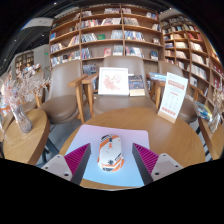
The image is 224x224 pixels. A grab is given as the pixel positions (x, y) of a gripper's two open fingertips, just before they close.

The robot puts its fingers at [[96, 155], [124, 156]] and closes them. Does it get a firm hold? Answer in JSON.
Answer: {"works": true}

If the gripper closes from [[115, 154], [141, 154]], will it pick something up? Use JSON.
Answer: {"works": false, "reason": "finger_hits_object"}

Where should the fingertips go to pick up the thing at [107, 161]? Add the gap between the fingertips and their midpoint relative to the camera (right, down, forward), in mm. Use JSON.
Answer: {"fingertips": [[96, 153], [124, 153]], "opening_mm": 80, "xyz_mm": [-5, 120, 231]}

